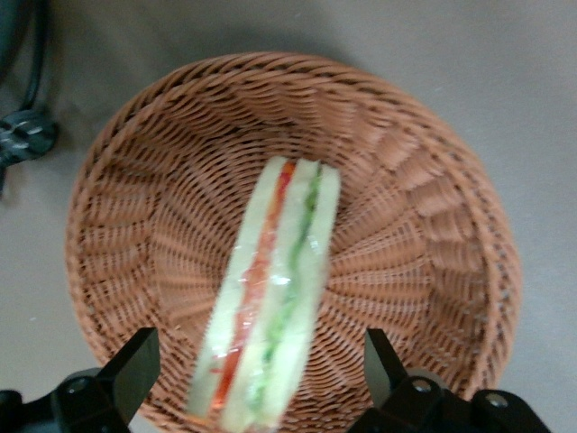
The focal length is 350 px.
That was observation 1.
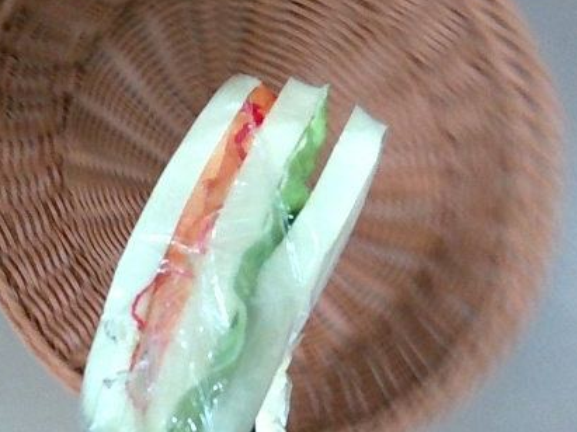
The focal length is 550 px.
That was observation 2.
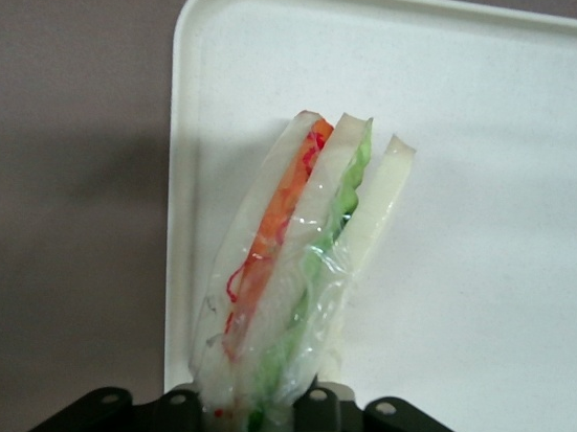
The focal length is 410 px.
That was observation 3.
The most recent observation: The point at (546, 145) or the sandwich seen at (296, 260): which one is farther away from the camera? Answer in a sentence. Of the point at (546, 145) and the sandwich seen at (296, 260), the one with the larger depth is the point at (546, 145).
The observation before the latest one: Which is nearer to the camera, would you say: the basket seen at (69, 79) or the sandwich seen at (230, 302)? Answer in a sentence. Between the basket seen at (69, 79) and the sandwich seen at (230, 302), the lens is nearest to the sandwich.
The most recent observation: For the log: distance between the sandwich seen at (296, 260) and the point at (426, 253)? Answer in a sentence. The real-world distance between the sandwich seen at (296, 260) and the point at (426, 253) is approximately 0.129 meters.
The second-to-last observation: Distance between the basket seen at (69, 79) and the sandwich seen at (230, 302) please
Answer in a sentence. The basket seen at (69, 79) and the sandwich seen at (230, 302) sit about 0.229 meters from each other.
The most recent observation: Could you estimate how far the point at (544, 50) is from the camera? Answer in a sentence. The point at (544, 50) is at a depth of 0.201 meters.
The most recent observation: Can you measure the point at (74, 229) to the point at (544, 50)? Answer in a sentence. The 3D distance between the point at (74, 229) and the point at (544, 50) comes to 0.259 meters.
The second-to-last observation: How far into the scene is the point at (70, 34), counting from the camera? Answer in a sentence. The point at (70, 34) sits 0.281 meters from the camera.
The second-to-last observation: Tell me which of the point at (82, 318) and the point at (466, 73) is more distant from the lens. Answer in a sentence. Between the point at (466, 73) and the point at (82, 318), the one that lies farther from the camera is the point at (82, 318).
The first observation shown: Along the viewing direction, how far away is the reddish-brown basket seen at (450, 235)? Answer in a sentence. Looking through the camera, the reddish-brown basket seen at (450, 235) is about 0.208 meters away.
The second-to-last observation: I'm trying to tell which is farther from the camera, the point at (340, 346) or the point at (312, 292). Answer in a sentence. Of the pair the point at (340, 346) and the point at (312, 292), the one farther out is the point at (340, 346).
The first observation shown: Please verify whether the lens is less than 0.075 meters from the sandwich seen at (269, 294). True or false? false
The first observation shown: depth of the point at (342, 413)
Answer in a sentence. From where the picture was taken, the point at (342, 413) is about 0.265 meters away.
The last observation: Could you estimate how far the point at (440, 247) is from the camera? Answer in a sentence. The point at (440, 247) is at a depth of 0.223 meters.
